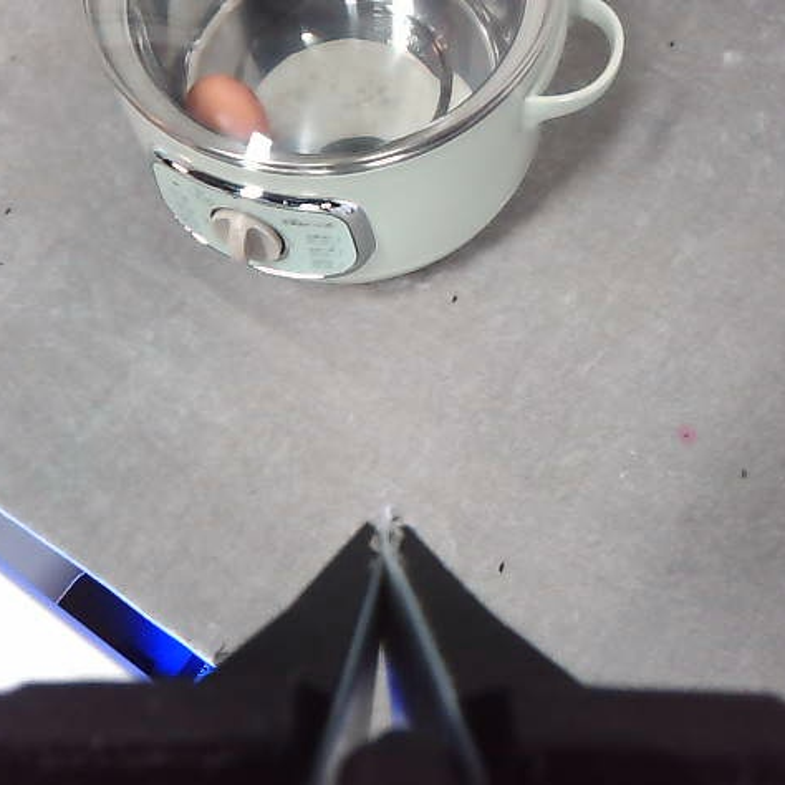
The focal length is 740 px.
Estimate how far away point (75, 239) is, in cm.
48.4
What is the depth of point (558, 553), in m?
0.42
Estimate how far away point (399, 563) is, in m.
0.11
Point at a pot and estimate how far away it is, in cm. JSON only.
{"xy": [406, 106], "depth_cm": 47.2}
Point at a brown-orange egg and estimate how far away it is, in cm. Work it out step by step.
Pixel: (222, 103)
Edges: (190, 87), (267, 126)
Apparent size = √((267 - 190)² + (126 - 87)²) = 86 px
Real size ≈ 4.9 cm
Distance = focal length × real size / apparent size = 740 × 4.9 / 86 = 42.2 cm
